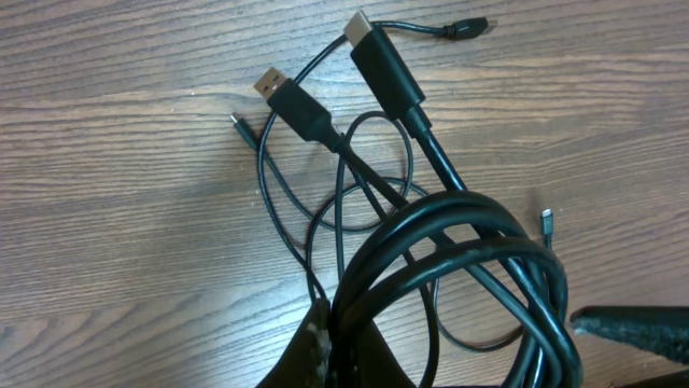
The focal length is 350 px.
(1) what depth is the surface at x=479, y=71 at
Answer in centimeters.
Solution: It's about 29.4 cm away.
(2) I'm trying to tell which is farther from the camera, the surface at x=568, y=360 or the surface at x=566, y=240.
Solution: The surface at x=566, y=240, by depth.
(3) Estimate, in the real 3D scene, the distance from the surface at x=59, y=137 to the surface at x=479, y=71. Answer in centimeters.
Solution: 32.9 cm or so.
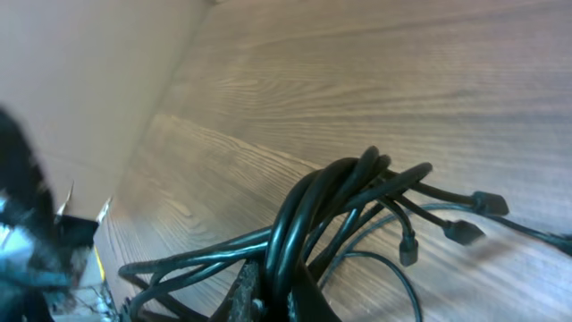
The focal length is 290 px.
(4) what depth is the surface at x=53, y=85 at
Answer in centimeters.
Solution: It's about 73.7 cm away.
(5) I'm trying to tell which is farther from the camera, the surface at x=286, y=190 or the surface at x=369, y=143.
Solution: The surface at x=286, y=190, by depth.
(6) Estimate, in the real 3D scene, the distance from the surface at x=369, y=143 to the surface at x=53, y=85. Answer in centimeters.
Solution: 81.7 cm or so.
